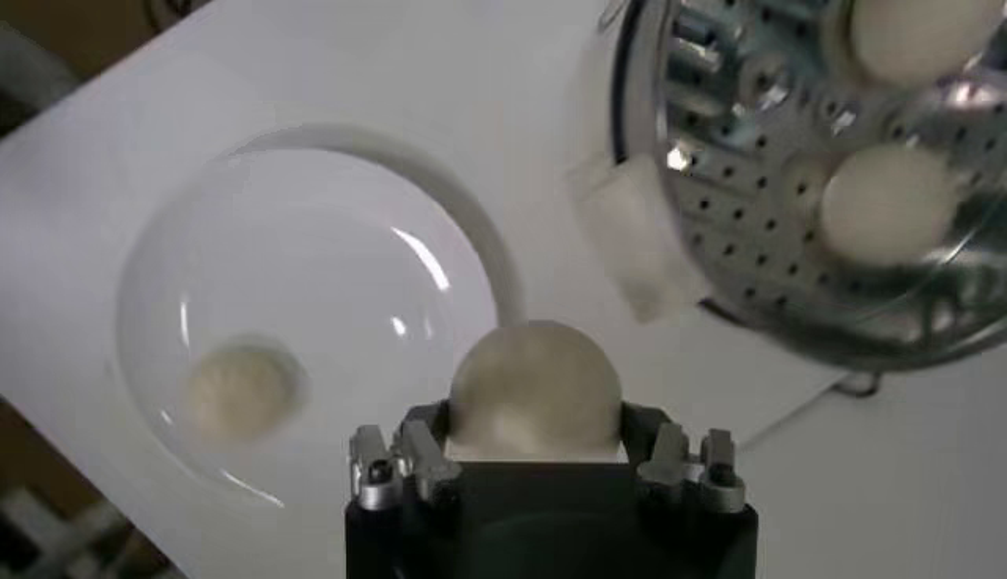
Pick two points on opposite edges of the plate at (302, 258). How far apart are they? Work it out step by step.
True size: about 32.5 cm
Edge pixels: (158, 436), (423, 192)
Apparent size = sqrt((423 - 158)^2 + (436 - 192)^2) = 360 px
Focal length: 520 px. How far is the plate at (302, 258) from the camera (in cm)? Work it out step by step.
Depth = focal length * true size / apparent size = 520 * 32.5 / 360 = 46.9 cm
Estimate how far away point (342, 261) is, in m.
0.45
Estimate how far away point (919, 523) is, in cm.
52.3
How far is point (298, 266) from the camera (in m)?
0.44
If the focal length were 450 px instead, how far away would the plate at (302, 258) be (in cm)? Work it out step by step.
Depth = focal length * true size / apparent size = 450 * 32.5 / 360 = 40.6 cm
